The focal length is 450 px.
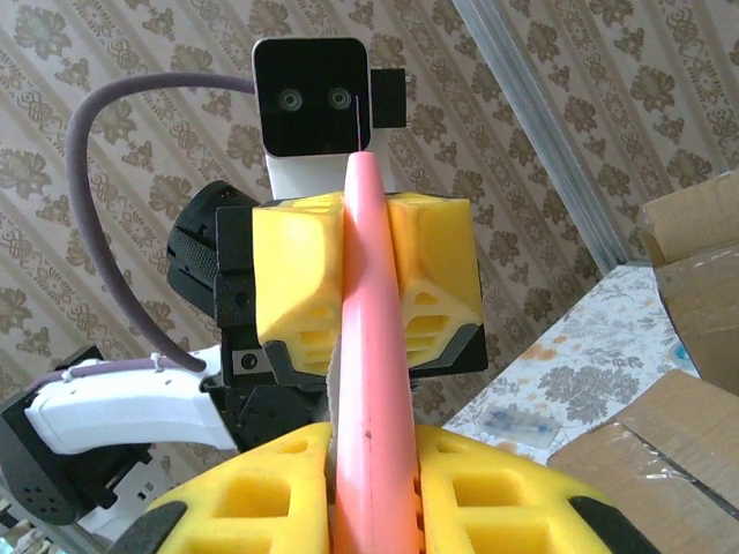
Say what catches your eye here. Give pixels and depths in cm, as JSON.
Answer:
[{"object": "pink cutter", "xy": [370, 346], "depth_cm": 8.2}]

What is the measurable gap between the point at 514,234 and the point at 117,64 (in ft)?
2.35

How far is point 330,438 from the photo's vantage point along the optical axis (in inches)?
3.26

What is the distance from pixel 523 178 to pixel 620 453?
621mm

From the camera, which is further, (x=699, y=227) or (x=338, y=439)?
(x=699, y=227)

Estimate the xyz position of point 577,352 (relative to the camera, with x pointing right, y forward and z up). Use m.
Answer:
(0.330, 0.723, -0.122)

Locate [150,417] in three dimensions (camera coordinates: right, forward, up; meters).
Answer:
(-0.154, 0.310, -0.097)

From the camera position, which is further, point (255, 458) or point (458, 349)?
point (458, 349)

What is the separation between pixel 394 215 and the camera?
103 millimetres

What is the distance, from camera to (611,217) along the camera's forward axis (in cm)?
86.7

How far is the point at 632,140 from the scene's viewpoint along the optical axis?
0.72 metres

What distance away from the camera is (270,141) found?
17.2 centimetres

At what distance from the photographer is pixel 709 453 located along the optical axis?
300 mm

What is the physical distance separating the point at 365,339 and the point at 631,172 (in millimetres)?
828

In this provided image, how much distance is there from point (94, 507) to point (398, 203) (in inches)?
16.11

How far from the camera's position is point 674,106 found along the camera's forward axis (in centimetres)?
62.5

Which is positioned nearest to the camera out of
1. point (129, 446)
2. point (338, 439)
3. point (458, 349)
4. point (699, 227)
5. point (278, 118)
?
point (338, 439)

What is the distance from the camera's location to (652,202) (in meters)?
0.49
